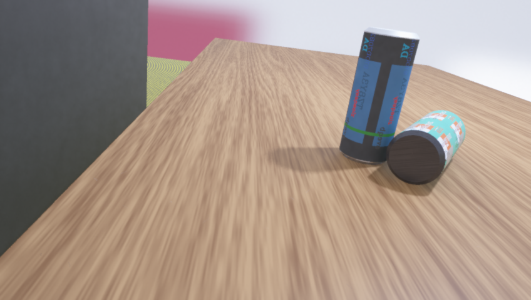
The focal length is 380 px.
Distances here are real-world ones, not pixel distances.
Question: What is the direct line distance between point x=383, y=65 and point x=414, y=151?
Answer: 8.5 centimeters.

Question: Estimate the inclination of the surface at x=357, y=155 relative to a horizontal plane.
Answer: 90 deg.

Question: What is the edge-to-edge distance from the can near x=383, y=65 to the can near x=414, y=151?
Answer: 0.4 centimeters.

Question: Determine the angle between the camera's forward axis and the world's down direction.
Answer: 69 deg.

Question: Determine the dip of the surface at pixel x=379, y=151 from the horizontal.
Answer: 90 deg.

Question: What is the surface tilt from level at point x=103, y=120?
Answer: 90 deg.

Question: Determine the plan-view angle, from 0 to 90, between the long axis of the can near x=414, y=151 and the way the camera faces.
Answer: 32 deg.

